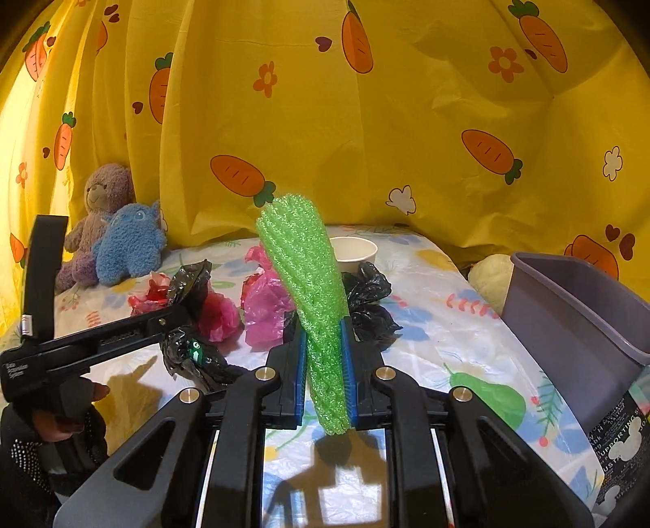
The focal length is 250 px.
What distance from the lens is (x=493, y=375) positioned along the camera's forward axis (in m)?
0.18

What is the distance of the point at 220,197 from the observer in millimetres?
516

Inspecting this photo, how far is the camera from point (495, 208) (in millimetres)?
464

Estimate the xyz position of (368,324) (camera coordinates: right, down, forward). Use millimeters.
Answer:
(41, 53, 221)

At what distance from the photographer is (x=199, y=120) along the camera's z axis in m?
0.41

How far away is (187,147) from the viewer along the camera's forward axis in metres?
0.40

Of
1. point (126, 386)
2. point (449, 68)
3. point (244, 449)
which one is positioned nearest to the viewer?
point (244, 449)

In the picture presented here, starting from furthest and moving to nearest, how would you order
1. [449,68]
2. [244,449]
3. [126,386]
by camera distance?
[449,68], [126,386], [244,449]

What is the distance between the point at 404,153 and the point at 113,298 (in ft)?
2.00

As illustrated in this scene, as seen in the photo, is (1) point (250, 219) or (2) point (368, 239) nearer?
(2) point (368, 239)

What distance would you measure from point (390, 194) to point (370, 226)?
98mm

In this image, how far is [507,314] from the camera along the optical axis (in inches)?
9.52

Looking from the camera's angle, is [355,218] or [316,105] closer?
[316,105]

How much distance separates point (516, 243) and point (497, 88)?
0.36 m

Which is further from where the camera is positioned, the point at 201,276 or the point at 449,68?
the point at 449,68

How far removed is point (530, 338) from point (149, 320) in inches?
14.56

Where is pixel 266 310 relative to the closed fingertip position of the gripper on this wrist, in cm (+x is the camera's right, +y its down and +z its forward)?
(-5.8, 0.9, 11.6)

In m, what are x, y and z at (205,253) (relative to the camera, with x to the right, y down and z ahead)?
(-0.247, -0.026, 0.487)

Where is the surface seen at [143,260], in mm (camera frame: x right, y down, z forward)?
(-370, -10, 420)

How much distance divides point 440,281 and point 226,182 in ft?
1.54

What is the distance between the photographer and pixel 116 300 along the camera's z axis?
0.34 meters

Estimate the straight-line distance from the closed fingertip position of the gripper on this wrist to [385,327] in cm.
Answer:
11.8

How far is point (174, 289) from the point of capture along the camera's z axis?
21.4cm

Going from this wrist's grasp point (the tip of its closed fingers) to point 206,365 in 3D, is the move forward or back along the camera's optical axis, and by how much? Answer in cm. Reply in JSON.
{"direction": "forward", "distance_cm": 4.0}

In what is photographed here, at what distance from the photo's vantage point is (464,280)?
13.09 inches

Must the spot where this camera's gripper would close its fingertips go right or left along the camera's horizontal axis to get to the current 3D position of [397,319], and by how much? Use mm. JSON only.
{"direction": "right", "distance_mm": 84}

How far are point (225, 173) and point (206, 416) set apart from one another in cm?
53.7
